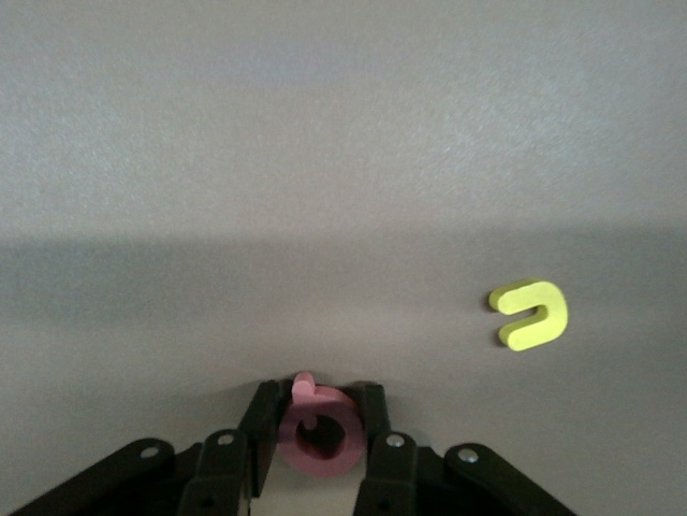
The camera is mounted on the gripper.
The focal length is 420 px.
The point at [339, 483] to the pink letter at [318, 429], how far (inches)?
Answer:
Roughly 1.0 in.
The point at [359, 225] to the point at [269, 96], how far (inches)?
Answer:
Roughly 2.1 in.
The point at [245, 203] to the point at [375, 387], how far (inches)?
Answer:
Roughly 3.2 in.
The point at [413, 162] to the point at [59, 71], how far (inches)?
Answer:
Roughly 4.8 in.
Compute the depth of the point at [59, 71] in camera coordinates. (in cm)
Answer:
About 13.7 cm from the camera.
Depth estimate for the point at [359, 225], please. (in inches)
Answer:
About 5.8 in.
